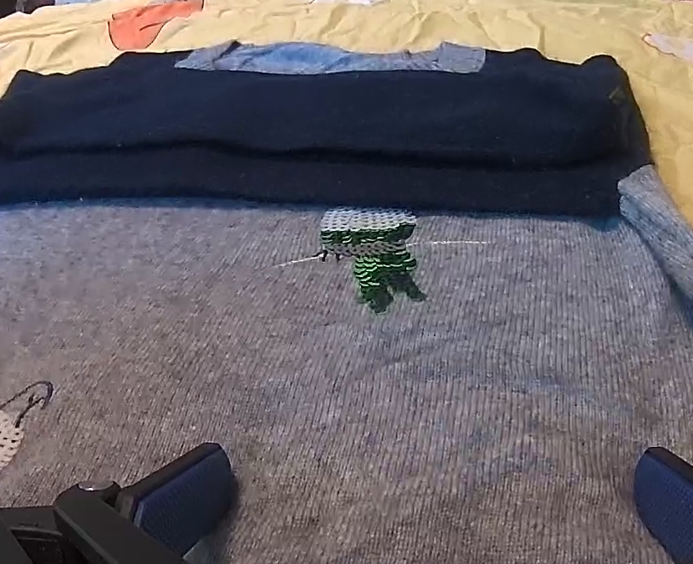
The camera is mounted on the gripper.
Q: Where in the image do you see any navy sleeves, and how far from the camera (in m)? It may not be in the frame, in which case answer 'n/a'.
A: (296,141), 0.26 meters
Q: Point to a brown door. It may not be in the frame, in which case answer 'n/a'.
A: n/a
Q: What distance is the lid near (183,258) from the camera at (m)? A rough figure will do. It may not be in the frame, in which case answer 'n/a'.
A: n/a
